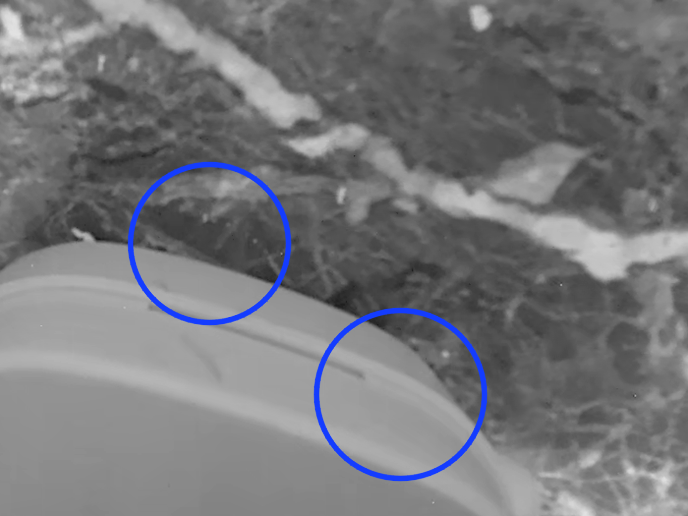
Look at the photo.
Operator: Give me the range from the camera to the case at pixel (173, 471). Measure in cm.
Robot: 7.5 centimetres.
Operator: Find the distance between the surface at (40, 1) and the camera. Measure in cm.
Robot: Roughly 9.0 centimetres from the viewpoint.
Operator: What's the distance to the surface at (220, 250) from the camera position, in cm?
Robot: Around 10.8 centimetres.
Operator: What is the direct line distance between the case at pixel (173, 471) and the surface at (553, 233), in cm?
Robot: The distance is about 7.1 centimetres.
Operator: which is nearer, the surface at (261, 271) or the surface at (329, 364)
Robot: The closer one is the surface at (329, 364).
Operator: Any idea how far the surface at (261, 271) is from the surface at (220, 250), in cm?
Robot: The distance is about 0.8 centimetres.
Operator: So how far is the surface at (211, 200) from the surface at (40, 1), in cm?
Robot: It's about 4.0 centimetres.
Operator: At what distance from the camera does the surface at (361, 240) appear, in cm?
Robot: Estimated at 11.2 centimetres.
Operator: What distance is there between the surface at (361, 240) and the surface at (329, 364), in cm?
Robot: My estimate is 2.7 centimetres.
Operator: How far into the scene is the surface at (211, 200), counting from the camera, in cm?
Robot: Roughly 10.5 centimetres.
